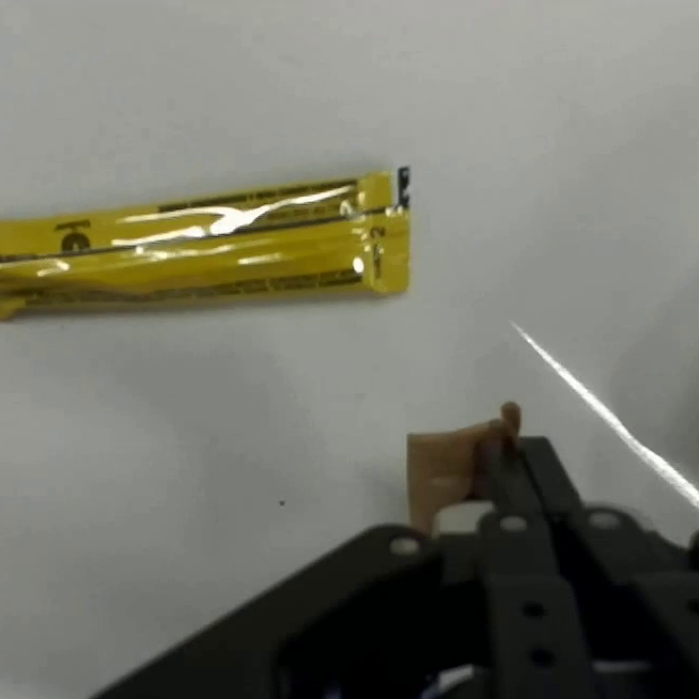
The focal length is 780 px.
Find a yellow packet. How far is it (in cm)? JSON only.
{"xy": [298, 238], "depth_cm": 17.4}
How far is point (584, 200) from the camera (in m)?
0.194
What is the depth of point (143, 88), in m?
0.163
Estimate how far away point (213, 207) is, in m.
0.171
